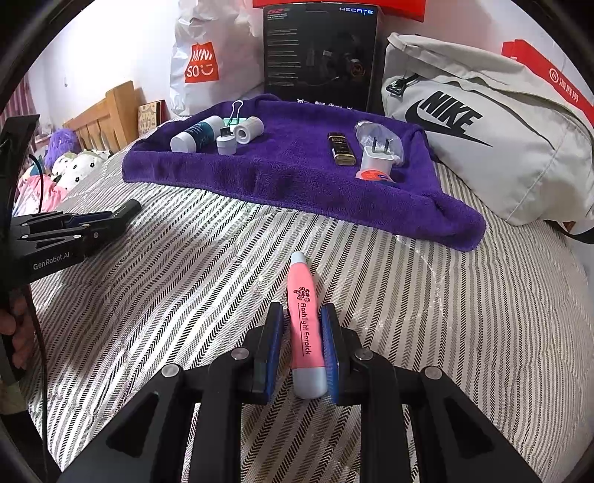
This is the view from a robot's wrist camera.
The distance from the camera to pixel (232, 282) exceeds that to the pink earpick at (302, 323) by 26 millimetres.
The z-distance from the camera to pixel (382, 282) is 142 millimetres.
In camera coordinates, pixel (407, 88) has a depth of 258 millimetres.
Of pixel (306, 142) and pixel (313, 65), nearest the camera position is pixel (306, 142).
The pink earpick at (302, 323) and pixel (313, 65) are 418 millimetres apart.
